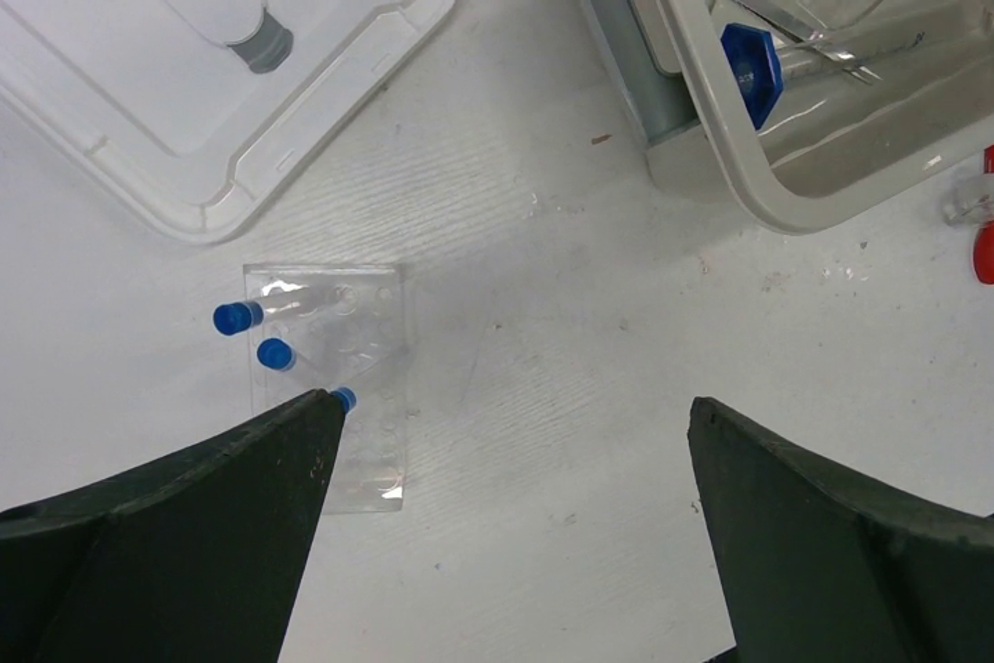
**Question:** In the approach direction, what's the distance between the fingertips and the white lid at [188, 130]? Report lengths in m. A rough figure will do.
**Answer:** 0.20 metres.

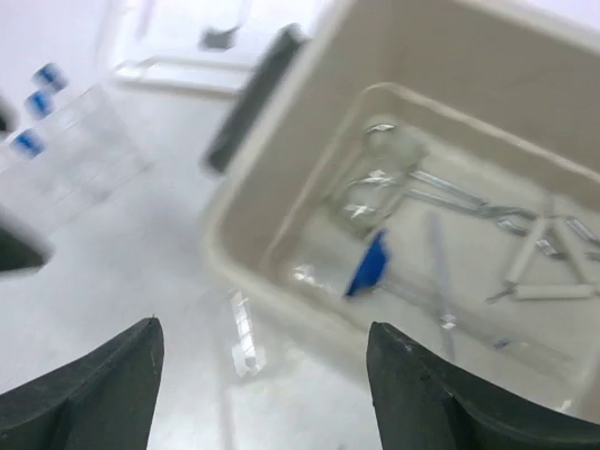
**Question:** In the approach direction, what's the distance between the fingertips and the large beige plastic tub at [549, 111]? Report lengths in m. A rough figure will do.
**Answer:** 0.19 metres.

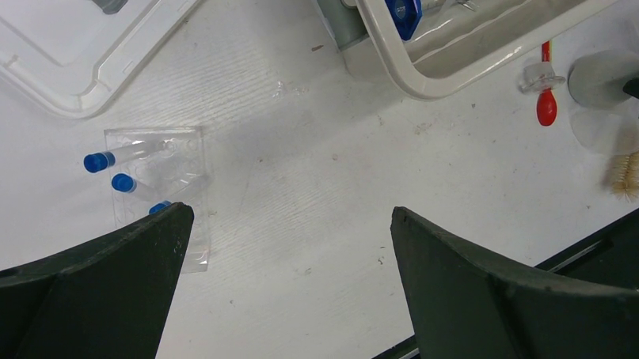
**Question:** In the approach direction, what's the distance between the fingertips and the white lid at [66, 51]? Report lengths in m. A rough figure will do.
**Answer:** 0.18 metres.

